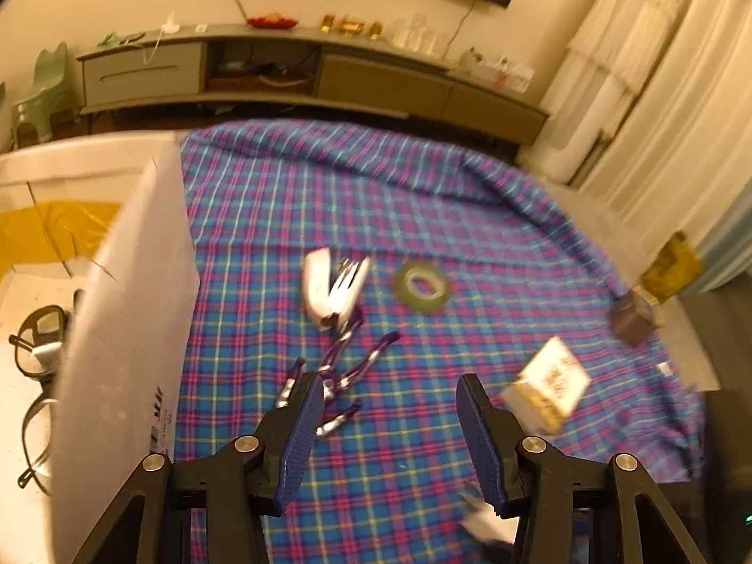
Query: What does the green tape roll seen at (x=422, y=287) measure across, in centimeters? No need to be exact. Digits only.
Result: 5
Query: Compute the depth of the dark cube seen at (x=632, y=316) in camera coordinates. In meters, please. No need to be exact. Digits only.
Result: 0.30
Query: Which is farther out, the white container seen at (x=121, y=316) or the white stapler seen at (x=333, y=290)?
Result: white stapler
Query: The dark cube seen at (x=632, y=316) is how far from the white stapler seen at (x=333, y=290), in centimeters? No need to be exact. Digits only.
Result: 33
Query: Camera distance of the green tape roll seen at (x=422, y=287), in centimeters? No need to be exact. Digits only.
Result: 27
